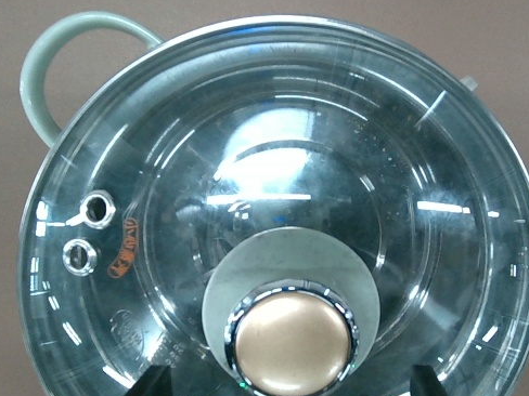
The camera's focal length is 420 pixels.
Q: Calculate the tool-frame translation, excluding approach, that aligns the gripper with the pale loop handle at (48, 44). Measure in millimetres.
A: It's 108 mm left and 136 mm up.
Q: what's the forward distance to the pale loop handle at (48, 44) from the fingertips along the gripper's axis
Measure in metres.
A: Approx. 0.030 m.
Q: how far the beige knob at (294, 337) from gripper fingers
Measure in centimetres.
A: Distance is 3.4 cm.
